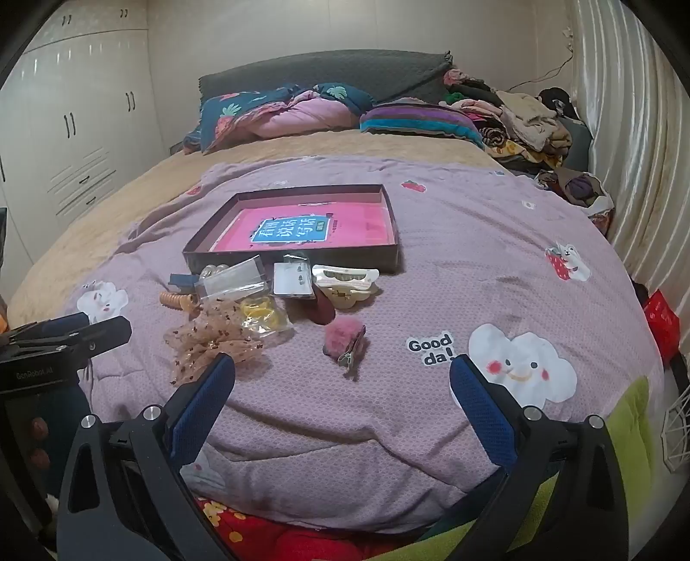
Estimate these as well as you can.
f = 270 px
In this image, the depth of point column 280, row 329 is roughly 259 millimetres.
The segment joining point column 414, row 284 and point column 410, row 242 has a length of 95 millimetres.
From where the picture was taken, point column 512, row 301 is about 277 millimetres away.
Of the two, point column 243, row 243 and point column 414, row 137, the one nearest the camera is point column 243, row 243.
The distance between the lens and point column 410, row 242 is 384 millimetres.
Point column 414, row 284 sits 313 millimetres from the camera.
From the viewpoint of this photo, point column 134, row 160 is 1812 millimetres away.
